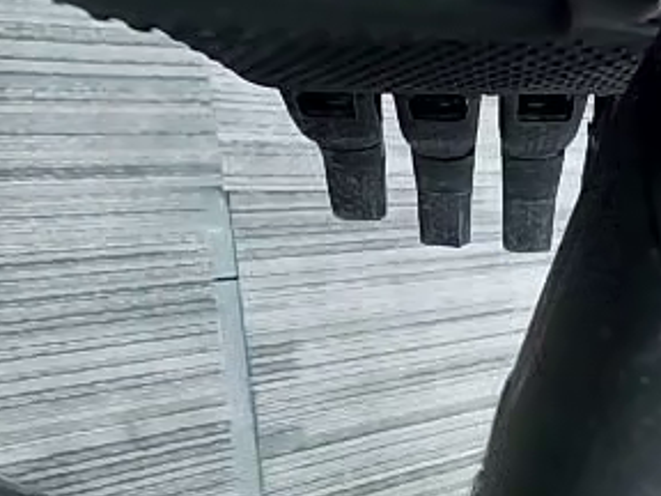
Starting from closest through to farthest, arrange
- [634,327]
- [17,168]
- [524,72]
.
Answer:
[634,327]
[524,72]
[17,168]

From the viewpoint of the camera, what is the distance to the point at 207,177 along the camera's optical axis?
0.643 m

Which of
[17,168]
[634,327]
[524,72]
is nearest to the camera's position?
[634,327]

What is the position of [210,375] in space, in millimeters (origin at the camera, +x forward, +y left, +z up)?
(640, 96, -108)

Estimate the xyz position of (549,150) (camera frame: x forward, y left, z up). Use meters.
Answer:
(0.142, -0.046, 0.021)

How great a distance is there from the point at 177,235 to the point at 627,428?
1.959 feet

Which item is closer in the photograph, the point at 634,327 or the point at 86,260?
the point at 634,327

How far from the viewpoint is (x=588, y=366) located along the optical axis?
0.059 meters

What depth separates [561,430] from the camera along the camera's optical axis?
0.063 meters

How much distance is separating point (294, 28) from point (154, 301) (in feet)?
1.917

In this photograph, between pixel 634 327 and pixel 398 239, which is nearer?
pixel 634 327

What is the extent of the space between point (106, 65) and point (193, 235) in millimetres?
152

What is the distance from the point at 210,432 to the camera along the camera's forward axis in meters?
0.639

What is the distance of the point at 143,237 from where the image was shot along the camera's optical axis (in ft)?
2.059

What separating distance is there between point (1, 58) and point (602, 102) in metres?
0.595

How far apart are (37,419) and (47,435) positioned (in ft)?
0.047

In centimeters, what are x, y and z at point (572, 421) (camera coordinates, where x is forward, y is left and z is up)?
(6.1, -2.2, -1.6)

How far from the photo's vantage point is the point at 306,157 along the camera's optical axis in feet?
2.199

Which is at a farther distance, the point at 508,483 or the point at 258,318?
the point at 258,318

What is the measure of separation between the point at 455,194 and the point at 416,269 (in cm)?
52.3

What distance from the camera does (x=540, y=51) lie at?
74 mm

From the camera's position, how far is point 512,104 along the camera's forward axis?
0.125m

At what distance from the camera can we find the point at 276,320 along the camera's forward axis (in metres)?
0.659
